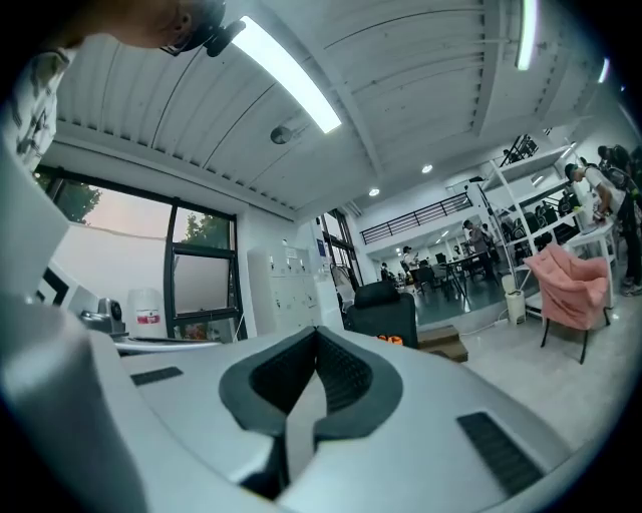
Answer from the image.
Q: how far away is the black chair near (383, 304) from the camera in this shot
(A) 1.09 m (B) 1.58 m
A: (A)
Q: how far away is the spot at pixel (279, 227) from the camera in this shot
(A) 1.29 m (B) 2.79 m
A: (B)
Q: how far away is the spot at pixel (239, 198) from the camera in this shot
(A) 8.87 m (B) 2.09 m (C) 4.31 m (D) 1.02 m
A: (B)
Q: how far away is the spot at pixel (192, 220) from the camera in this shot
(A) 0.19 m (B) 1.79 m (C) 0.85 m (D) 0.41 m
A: (B)
